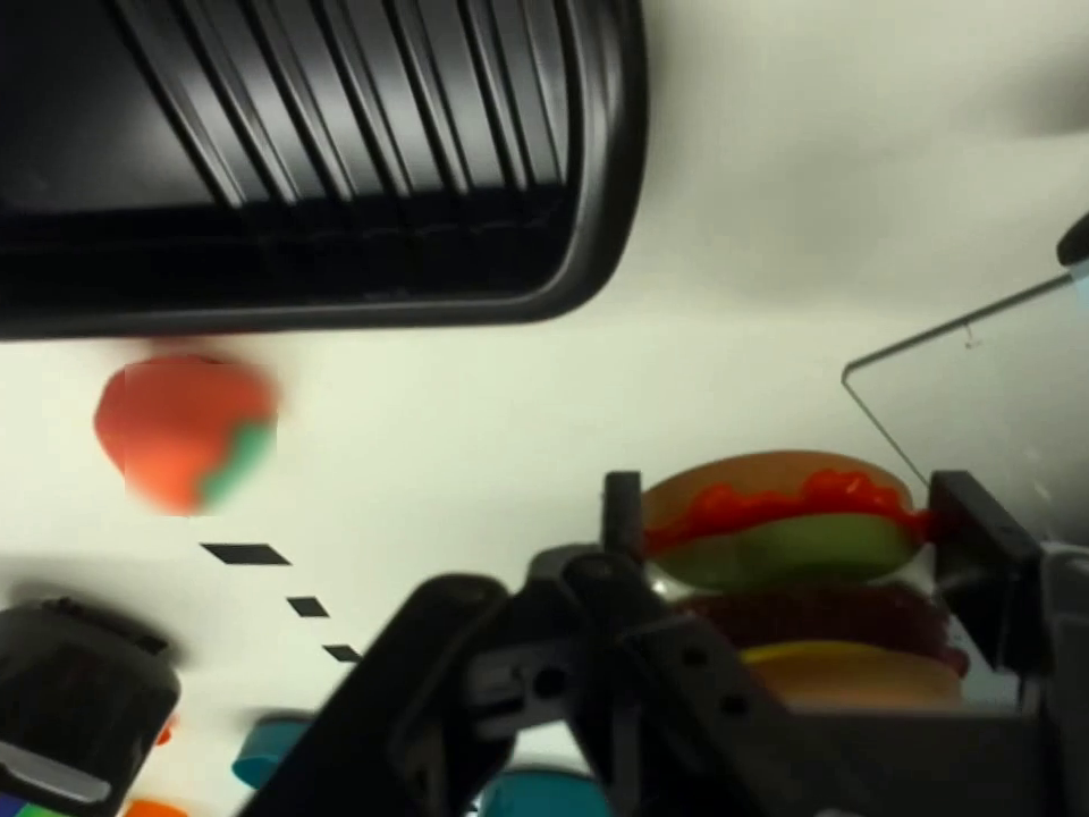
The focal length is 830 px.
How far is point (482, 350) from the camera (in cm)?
28.0
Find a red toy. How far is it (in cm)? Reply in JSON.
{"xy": [185, 422], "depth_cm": 27.5}
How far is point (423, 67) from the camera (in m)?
0.209
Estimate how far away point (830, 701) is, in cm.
13.6
